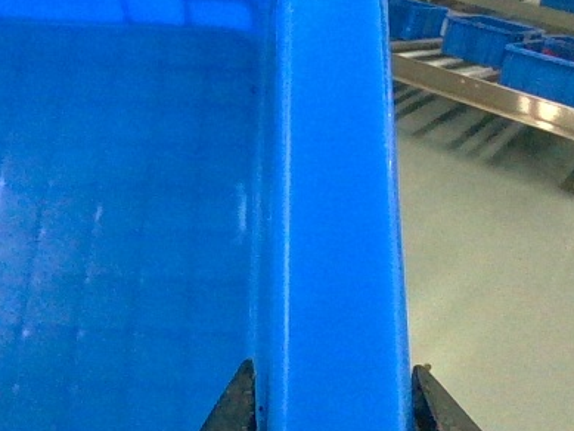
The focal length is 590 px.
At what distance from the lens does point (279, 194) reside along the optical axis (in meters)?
0.09

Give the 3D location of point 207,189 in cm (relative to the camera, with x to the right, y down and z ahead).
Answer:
(-3.5, -1.1, 25.6)

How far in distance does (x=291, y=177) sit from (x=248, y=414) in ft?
0.11

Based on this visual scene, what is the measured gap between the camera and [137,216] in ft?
0.80

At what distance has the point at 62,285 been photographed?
0.718ft

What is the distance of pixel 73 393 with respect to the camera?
0.20 meters

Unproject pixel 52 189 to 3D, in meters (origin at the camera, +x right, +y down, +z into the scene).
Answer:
(-0.096, -0.010, 0.239)

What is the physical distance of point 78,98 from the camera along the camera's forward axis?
0.852 ft

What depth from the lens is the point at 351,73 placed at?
0.09m

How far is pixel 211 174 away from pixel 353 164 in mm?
179

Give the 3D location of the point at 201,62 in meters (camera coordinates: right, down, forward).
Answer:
(-0.040, -0.070, 0.276)

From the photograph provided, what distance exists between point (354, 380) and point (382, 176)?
0.093 feet

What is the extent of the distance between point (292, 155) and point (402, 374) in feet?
0.11

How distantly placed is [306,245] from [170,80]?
0.21 metres

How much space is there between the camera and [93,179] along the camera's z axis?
24.3 cm

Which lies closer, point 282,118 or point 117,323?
point 282,118

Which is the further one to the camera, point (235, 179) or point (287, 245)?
point (235, 179)

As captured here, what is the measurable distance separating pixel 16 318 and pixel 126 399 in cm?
4.9

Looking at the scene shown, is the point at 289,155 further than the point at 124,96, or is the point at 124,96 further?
the point at 124,96

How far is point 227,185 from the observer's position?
10.20 inches

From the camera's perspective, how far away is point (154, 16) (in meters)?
0.27
